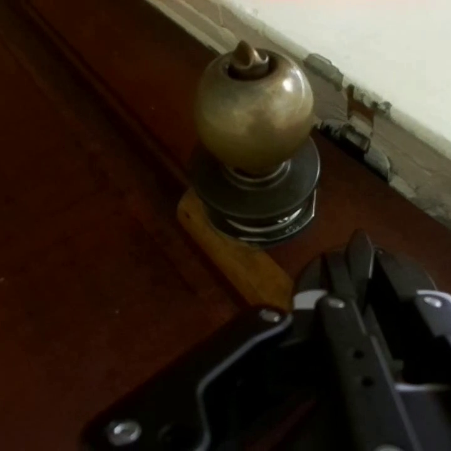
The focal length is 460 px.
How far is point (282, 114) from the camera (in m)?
0.198
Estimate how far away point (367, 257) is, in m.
0.163
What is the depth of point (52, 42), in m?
0.387
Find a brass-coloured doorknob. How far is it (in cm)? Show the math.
Location: (254, 102)
Edge pixels: (232, 167), (274, 53)
Apparent size = √((274 − 232)² + (167 − 53)²) = 121 px
Real size ≈ 5.4 cm
Distance = focal length × real size ÷ apparent size = 460 × 5.4 ÷ 121 = 20.5 cm
